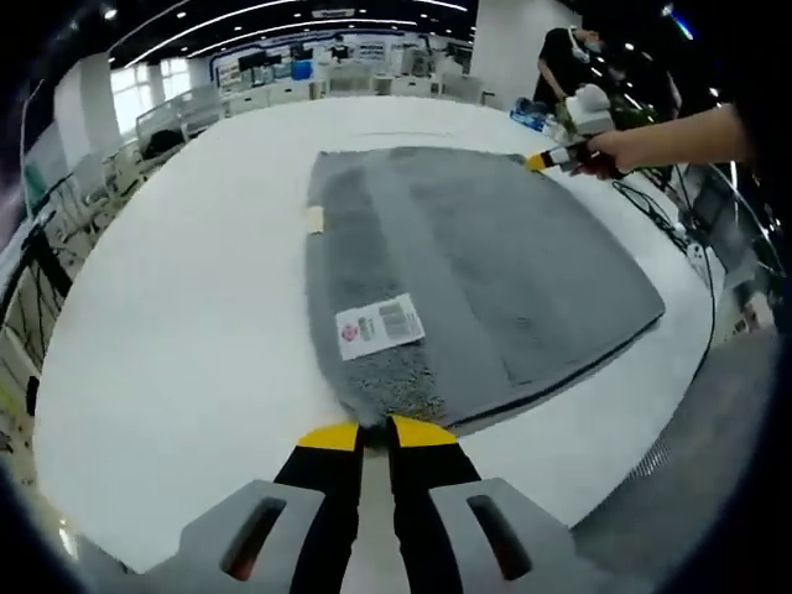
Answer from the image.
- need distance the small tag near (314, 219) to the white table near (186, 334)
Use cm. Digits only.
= 14.5
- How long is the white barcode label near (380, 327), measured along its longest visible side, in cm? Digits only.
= 4.7
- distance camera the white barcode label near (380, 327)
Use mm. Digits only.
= 147
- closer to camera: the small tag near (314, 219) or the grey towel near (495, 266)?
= grey towel
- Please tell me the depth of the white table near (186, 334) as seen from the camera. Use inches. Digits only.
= 5.7
